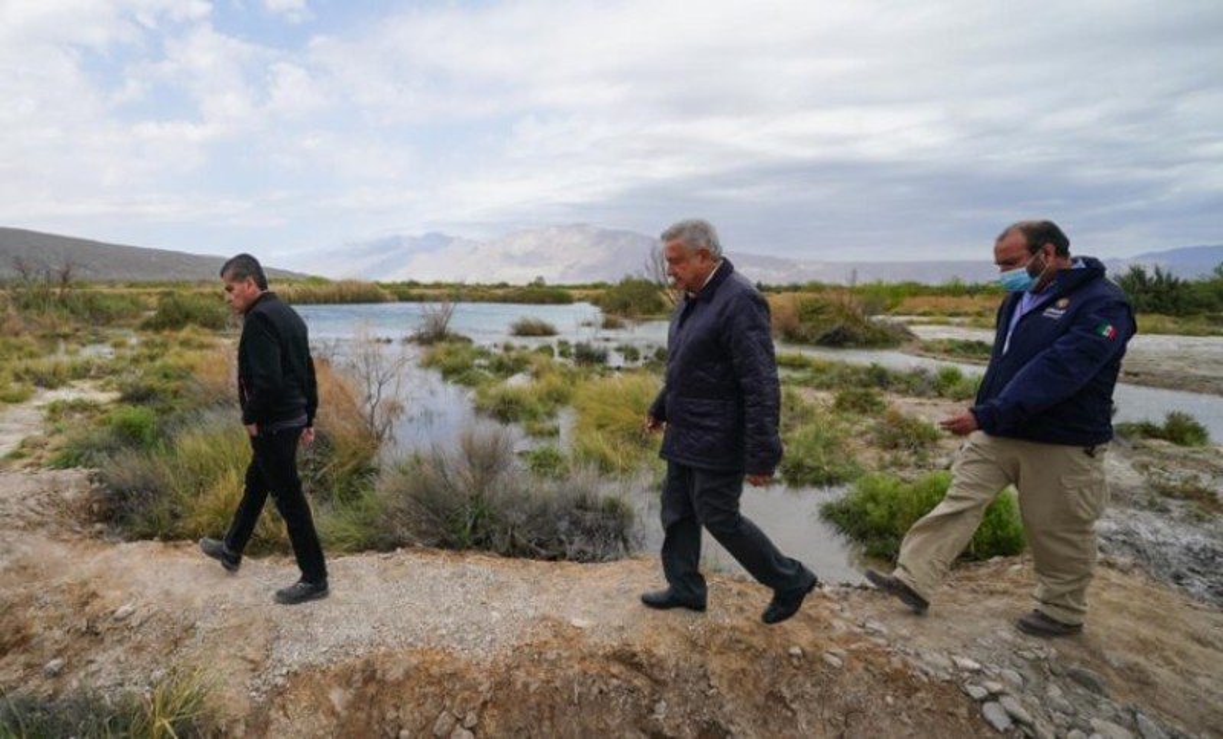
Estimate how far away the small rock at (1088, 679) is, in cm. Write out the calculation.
Endpoints: (1066, 670), (1106, 692)
Real span ≈ 20.8 cm
Span in pixels = sqrt((1106 - 1066)^2 + (692 - 670)^2) = 46 px
Focal length ≈ 660 px
Distance = focal length * real span / span in pixels = 660 * 20.8 / 46 = 298.4 cm
